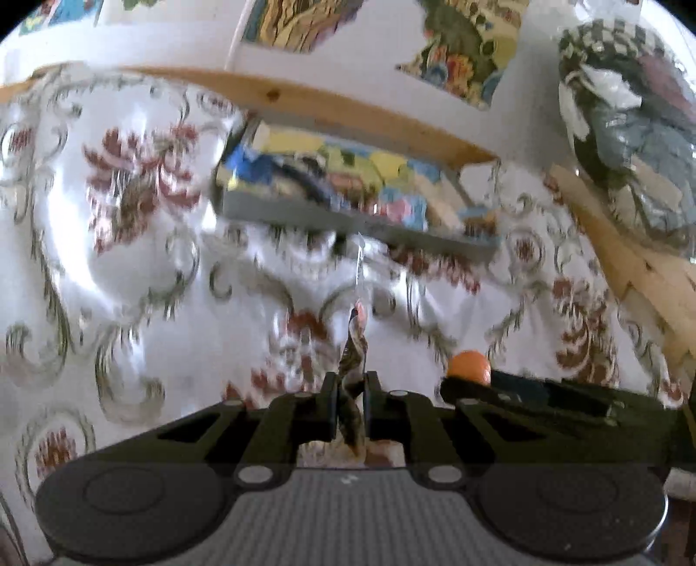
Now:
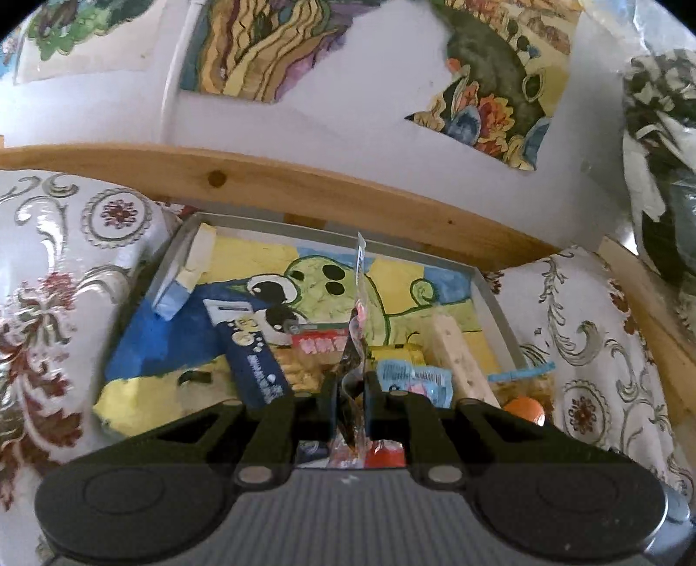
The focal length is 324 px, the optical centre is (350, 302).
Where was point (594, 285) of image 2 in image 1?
[530, 175]
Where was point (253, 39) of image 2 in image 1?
[296, 12]
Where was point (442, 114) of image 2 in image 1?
[420, 66]
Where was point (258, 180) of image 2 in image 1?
[300, 97]
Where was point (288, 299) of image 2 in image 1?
[320, 166]
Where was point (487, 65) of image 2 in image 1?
[453, 34]
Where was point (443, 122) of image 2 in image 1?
[421, 71]
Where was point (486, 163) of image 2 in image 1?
[452, 100]
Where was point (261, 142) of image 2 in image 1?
[297, 77]
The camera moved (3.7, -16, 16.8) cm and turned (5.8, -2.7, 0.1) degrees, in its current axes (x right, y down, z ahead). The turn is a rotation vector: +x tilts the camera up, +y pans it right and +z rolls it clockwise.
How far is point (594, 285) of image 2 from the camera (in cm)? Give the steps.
Match in image 1: (530, 175)
Lens distortion: too large to triangulate
Depth ≈ 32.4 cm
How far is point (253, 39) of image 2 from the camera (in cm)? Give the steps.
Match in image 1: (296, 12)
Lens distortion: too large to triangulate
Depth ≈ 27.3 cm
